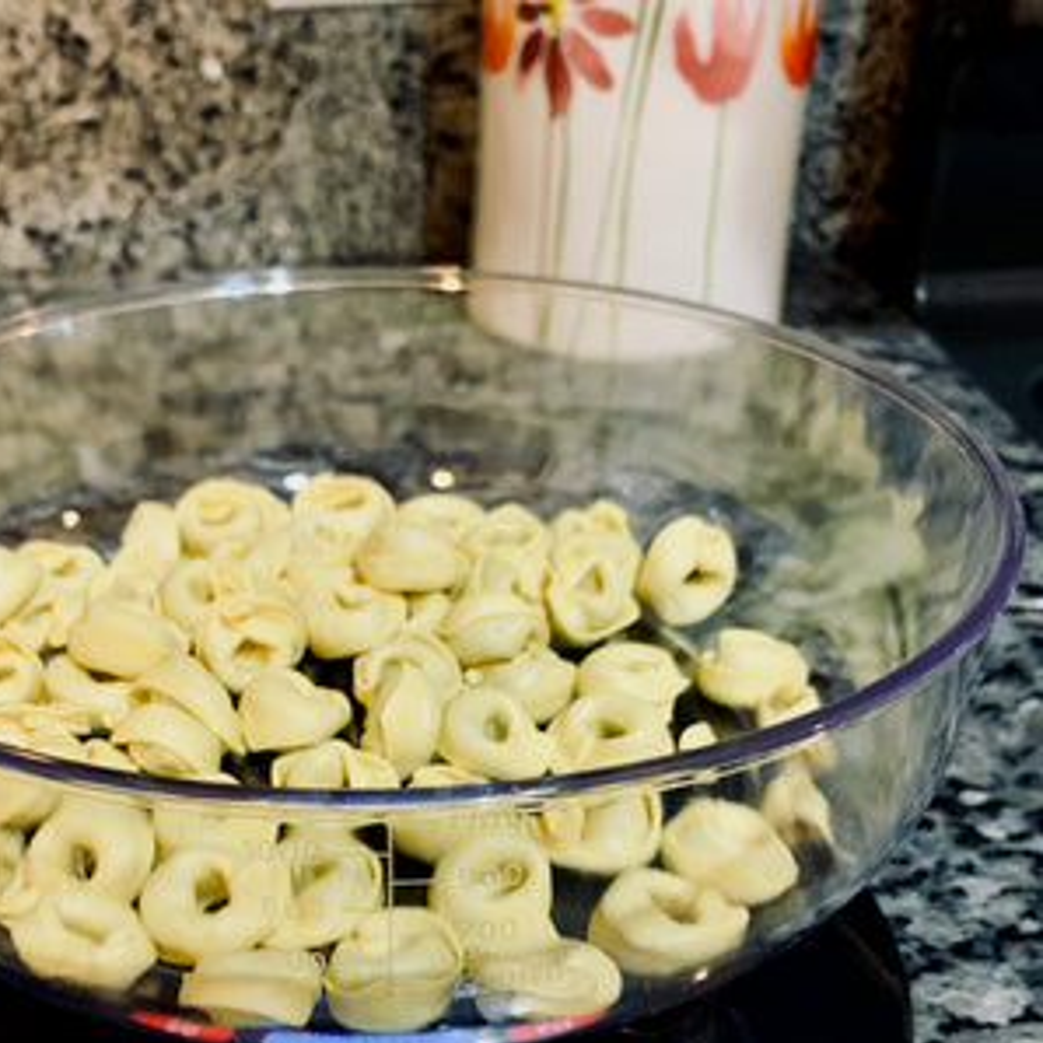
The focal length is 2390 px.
[request] Depth estimate for the pasta piece at <666, 922>, please. Give it in centimeters. Digits only.
[reply] 42.9
[request] Would you say the spot at pixel <134, 390> sits under 100 cm away from the camera? True or false?
[reply] True.
[request] Which is nearer to us in this shot, the spot at pixel <992, 747> or the spot at pixel <411, 876>?
[reply] spot at pixel <411, 876>
[request] Are the camera and the spot at pixel <719, 929> separated by more than 90 cm? True or false?
[reply] False.
[request] How far from the pasta piece at <666, 922> is the spot at pixel <992, 747>? Give it in centimeters. Digits only.
[reply] 18.5
